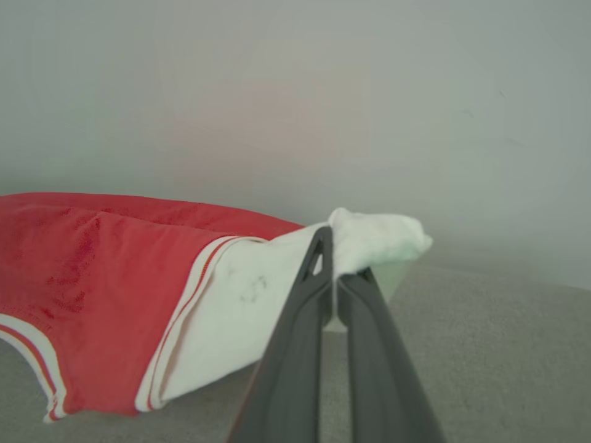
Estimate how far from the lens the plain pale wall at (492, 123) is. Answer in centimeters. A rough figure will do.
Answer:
31 centimeters.
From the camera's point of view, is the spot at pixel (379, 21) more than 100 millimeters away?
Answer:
Yes.
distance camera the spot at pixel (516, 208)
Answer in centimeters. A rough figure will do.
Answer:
37 centimeters.
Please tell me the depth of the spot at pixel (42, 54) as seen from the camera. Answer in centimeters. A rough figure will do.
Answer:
39 centimeters.
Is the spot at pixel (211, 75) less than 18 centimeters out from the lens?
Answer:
No.
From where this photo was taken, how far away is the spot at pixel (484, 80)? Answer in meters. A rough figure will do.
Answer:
0.28 meters.
